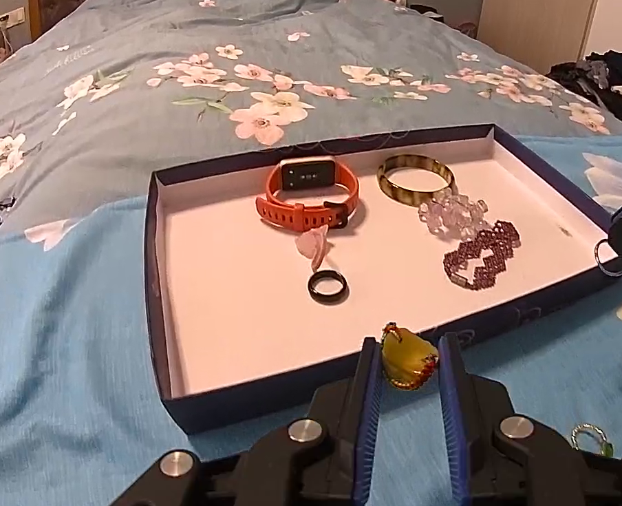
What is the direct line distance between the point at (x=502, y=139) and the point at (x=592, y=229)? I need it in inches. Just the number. 4.9
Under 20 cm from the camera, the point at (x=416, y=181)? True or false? False.
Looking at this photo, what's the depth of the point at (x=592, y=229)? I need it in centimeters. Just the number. 26.2
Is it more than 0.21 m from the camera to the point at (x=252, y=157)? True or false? True.
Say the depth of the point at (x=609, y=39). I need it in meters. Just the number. 1.383
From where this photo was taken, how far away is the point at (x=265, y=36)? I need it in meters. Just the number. 1.024
